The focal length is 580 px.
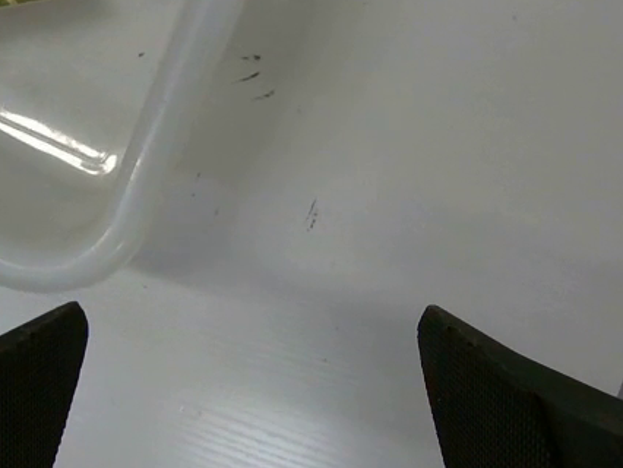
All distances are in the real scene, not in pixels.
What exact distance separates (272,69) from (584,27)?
193mm

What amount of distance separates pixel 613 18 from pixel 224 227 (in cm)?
27.0

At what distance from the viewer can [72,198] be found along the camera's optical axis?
1.057 ft

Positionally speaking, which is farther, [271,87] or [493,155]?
[493,155]

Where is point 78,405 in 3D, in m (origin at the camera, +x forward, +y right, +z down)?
(0.333, -0.140, 0.103)

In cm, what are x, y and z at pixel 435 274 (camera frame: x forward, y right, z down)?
(35.9, 7.5, 2.5)

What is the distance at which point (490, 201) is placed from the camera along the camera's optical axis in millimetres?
361

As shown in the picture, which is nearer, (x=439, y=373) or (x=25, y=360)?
(x=25, y=360)

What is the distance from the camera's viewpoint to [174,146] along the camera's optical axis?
328mm

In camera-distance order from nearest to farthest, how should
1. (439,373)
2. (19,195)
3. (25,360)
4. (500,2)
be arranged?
(25,360)
(439,373)
(19,195)
(500,2)

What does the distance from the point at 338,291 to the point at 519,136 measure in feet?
0.479

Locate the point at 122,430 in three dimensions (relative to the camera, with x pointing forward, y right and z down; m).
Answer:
(0.339, -0.115, 0.119)

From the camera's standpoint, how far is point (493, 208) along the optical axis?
361 millimetres

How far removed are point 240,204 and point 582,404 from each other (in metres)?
0.269

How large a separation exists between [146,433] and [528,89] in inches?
12.32

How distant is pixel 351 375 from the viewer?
1.171 ft

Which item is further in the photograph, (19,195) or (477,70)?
(477,70)

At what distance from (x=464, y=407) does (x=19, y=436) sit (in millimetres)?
87

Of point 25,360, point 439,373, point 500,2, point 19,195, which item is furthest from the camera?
point 500,2

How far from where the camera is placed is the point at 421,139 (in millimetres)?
351

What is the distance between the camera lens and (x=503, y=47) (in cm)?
35.4

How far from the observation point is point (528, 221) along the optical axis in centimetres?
36.6

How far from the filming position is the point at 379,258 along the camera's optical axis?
353mm
